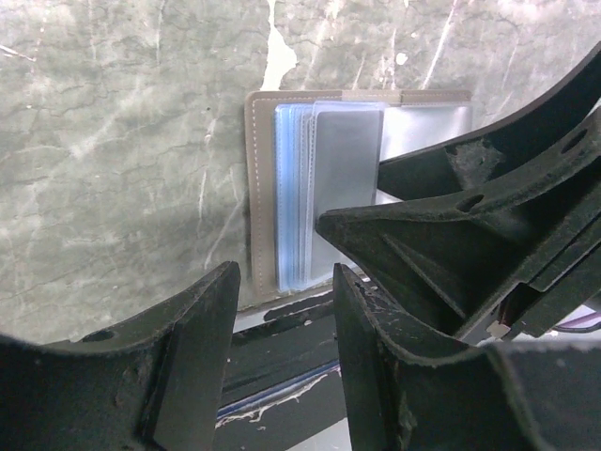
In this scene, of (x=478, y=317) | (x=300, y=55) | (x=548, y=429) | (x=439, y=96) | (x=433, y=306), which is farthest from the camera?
(x=439, y=96)

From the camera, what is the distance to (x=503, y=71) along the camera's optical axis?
0.865ft

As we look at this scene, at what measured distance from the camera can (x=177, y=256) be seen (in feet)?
0.58

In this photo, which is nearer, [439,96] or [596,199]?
[596,199]

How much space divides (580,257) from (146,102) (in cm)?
16.2

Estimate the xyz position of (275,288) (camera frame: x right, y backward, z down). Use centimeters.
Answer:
(-1.4, -21.4, 3.5)

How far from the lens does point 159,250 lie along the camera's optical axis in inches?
6.74

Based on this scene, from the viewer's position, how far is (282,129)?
0.18m

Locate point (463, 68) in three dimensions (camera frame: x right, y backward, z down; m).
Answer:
(0.108, -0.241, -0.105)

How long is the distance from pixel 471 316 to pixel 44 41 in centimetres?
18.3

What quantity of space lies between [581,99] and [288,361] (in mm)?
203

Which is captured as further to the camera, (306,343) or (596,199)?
(306,343)

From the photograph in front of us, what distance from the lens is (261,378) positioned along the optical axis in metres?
0.23

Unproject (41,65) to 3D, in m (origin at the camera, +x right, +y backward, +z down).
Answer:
(-0.091, -0.129, -0.058)

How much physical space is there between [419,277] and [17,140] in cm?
16.4

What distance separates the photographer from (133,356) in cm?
6.4

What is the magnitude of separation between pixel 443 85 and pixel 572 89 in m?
0.10

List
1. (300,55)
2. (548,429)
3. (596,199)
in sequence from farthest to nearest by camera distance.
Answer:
(300,55)
(596,199)
(548,429)

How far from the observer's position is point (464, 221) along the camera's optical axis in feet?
0.42

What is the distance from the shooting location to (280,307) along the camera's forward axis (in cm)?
21.9

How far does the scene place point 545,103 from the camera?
15.1cm

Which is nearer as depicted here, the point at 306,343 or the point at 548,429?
the point at 548,429

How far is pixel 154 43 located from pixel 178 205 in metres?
0.07
